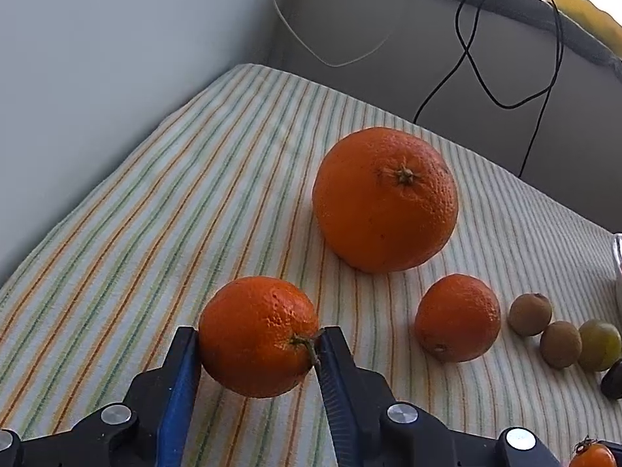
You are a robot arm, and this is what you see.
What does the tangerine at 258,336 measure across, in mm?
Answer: 32 mm
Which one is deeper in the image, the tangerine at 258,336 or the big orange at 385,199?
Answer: the big orange
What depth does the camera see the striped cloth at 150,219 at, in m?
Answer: 0.176 m
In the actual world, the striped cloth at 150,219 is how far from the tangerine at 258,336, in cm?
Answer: 9.3 cm
